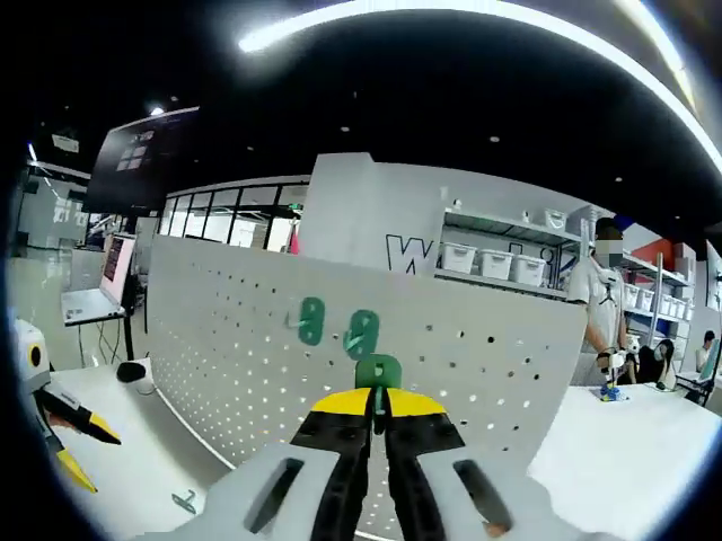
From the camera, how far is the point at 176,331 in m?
0.29

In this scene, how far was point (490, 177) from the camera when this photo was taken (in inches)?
96.80

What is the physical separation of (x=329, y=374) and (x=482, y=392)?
0.13m

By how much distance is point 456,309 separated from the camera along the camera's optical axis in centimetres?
17.5

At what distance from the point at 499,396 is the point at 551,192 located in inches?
124.97

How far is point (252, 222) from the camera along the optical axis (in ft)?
12.79

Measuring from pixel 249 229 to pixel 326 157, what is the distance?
2.09m

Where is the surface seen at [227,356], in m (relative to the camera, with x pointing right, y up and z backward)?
(-0.184, -0.101, -0.246)

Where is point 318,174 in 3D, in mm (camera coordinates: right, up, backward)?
(-717, 1326, -2831)

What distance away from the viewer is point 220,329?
0.25m

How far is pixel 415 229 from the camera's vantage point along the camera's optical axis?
2660 millimetres

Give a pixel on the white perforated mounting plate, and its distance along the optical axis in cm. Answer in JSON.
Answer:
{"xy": [474, 372], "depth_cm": 16.7}

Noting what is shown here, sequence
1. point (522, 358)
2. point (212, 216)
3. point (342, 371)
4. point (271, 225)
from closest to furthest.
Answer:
point (522, 358) → point (342, 371) → point (271, 225) → point (212, 216)

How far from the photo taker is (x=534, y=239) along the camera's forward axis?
7.165ft

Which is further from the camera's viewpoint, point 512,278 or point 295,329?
point 512,278

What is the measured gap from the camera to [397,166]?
9.065 ft

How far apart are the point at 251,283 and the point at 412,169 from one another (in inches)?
113.30

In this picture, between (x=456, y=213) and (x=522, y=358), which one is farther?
(x=456, y=213)
